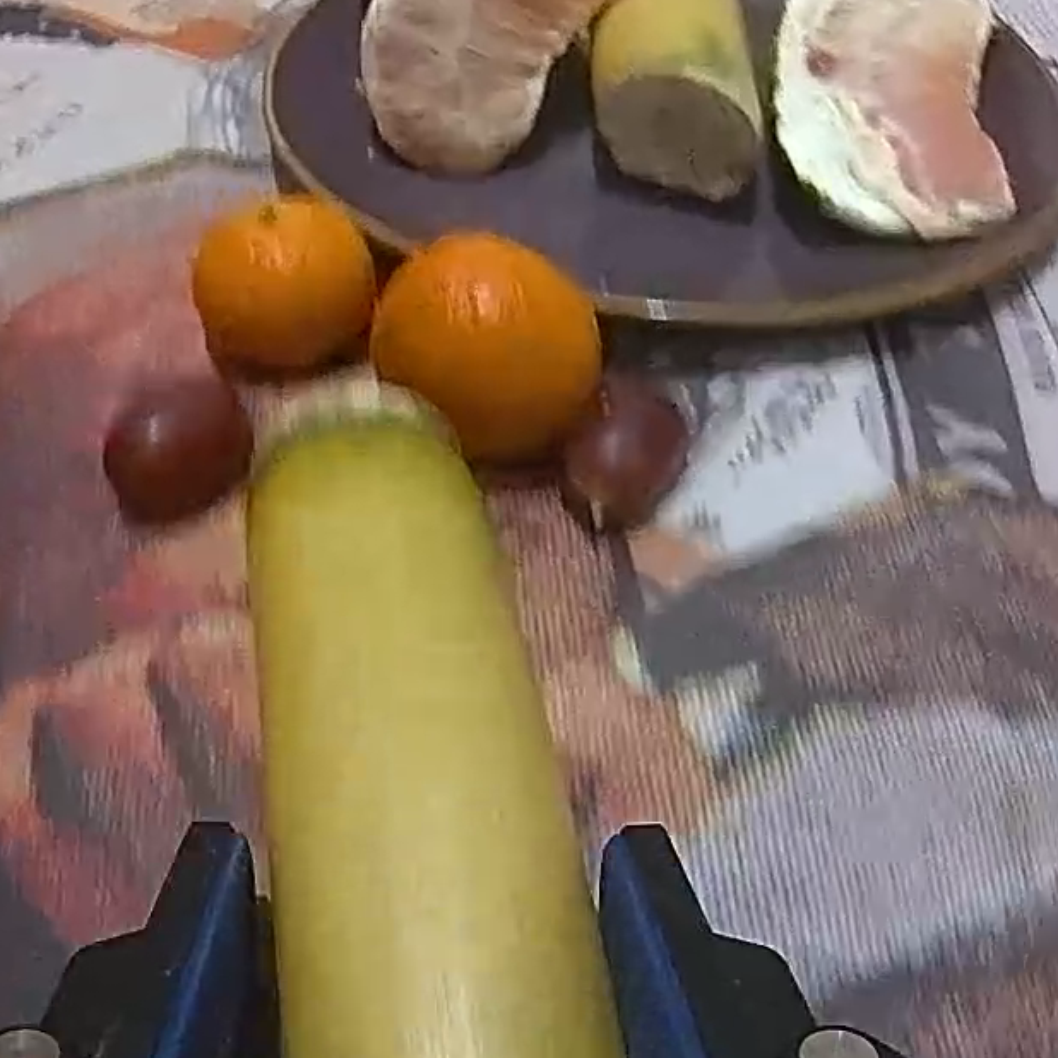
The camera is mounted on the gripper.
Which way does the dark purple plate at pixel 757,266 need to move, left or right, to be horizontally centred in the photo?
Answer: Left
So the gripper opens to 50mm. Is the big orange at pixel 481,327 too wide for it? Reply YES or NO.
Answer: NO
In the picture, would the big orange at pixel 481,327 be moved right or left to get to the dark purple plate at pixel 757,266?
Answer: Right
